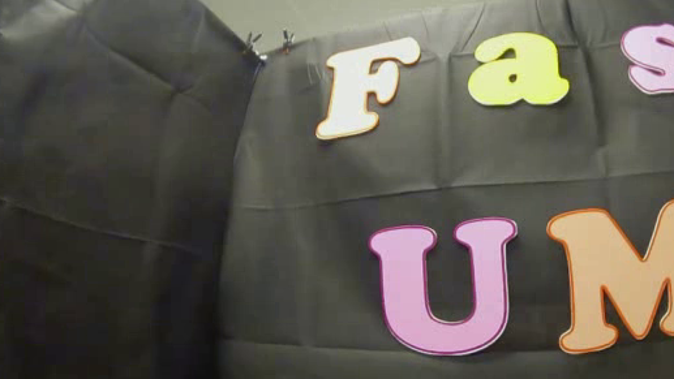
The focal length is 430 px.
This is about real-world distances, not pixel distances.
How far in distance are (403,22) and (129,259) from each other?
977mm

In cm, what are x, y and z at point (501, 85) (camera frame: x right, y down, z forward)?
(35.8, -28.0, 86.4)

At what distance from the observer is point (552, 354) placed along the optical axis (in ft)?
1.95

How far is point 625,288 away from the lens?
56.6cm

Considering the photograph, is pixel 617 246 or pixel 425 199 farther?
pixel 425 199

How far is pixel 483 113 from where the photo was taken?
2.812 feet

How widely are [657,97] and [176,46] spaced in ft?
3.66

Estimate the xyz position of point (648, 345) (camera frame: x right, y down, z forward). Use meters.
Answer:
(0.523, 0.306, 0.512)

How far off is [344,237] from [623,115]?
67.4 cm

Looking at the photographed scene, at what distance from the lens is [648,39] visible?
0.72 meters

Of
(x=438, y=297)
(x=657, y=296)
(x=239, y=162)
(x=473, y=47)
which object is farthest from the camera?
(x=239, y=162)

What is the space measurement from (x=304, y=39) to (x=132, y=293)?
100.5 cm

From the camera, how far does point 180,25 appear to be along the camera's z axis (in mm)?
934

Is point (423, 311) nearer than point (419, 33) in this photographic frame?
Yes

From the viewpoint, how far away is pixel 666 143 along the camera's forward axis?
61.8 centimetres

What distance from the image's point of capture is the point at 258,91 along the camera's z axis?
4.226ft

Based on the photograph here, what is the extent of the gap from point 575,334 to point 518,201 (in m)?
0.31

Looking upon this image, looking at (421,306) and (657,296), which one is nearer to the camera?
(657,296)

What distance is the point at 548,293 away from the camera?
0.64 m

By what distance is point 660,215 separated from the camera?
0.58m

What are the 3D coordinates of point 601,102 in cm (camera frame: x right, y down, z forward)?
(53.8, -22.9, 72.4)

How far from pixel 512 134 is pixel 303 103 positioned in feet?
1.97

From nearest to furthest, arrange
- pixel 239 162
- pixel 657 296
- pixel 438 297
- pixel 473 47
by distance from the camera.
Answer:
pixel 657 296, pixel 438 297, pixel 473 47, pixel 239 162
